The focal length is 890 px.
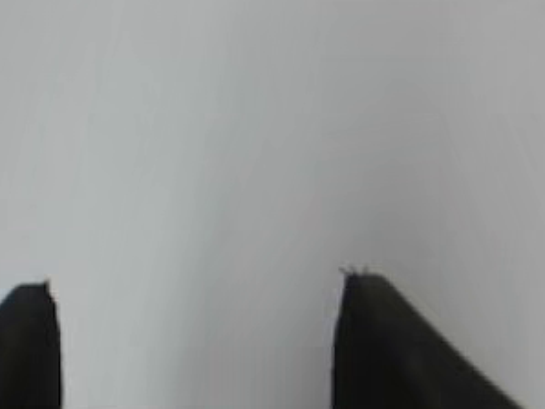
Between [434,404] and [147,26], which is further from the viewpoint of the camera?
[147,26]

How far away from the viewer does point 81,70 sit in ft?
1.03

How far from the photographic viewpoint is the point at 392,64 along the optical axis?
31.6cm

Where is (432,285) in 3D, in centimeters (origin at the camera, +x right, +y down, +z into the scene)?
(5.3, 2.7, 30.6)

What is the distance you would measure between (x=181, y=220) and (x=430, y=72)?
101mm

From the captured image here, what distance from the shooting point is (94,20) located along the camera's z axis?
315mm

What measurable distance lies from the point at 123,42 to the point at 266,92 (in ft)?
0.18

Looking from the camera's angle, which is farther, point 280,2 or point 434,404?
point 280,2

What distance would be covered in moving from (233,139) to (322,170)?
1.29 inches

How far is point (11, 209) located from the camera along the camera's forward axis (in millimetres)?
306

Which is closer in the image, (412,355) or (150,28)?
(412,355)

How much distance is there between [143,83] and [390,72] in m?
0.09

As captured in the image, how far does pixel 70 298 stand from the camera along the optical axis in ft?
0.99

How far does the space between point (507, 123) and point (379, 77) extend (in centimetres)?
4.6

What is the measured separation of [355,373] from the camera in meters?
0.11

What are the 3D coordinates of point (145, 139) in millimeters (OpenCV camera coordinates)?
(-44, -23, 310)

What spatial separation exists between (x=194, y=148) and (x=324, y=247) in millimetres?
56

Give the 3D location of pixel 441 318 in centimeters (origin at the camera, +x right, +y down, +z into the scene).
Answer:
(5.6, 3.8, 30.5)

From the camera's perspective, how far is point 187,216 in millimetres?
307

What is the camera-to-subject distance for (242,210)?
308 mm

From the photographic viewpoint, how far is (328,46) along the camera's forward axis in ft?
1.04
